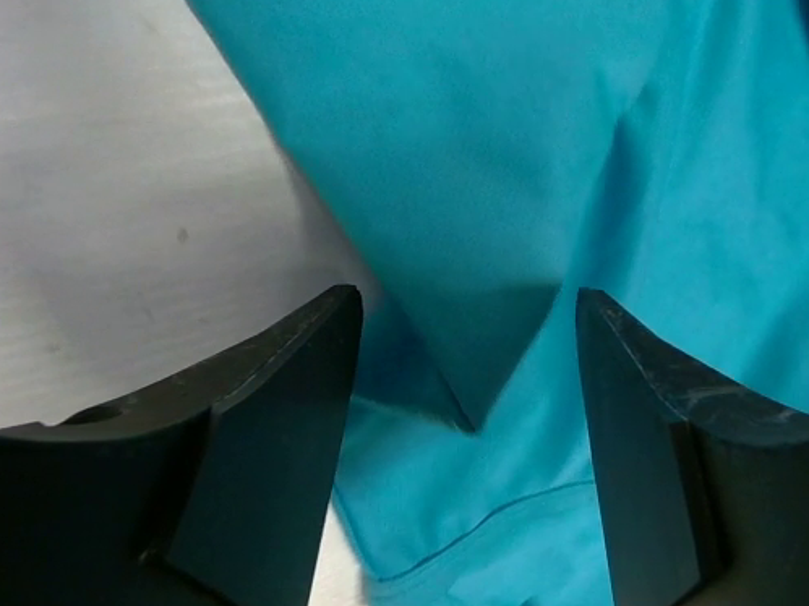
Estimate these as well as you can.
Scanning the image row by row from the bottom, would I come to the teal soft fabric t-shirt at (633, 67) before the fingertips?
no
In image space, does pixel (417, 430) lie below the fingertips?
yes
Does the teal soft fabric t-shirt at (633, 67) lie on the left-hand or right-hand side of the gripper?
right
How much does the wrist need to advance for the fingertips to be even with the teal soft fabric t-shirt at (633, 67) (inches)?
2.5
